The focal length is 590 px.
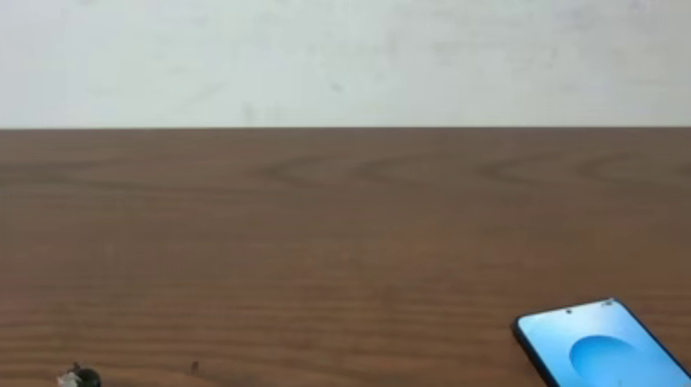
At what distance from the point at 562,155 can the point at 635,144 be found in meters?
0.088

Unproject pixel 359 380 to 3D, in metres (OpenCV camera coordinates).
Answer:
(0.008, 0.102, 0.316)

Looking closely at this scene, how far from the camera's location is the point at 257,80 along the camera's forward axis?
1.962ft

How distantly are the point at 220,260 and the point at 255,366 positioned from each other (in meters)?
0.107

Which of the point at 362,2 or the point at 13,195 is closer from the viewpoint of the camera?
the point at 13,195

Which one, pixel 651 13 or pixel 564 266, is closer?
pixel 564 266

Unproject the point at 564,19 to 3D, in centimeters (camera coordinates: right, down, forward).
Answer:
(21.5, -17.1, 57.4)

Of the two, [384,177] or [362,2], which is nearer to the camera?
[384,177]

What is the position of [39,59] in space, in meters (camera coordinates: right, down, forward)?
(-0.289, -0.127, 0.584)

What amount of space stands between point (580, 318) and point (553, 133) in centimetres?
31.1

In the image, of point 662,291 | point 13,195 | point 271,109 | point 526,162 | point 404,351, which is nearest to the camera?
point 404,351

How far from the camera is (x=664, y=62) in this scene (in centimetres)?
59.7

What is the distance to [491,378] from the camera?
1.036ft

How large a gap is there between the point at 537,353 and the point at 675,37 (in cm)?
42.8

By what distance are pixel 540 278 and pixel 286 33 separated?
0.337 meters

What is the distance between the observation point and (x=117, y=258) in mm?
418

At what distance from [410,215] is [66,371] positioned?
0.850 feet

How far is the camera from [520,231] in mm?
446

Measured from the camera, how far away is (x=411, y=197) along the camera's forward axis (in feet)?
1.615

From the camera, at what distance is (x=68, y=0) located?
0.561 metres

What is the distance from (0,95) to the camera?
599 mm

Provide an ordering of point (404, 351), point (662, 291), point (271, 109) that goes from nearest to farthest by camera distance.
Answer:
point (404, 351), point (662, 291), point (271, 109)

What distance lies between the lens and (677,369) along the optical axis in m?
0.305
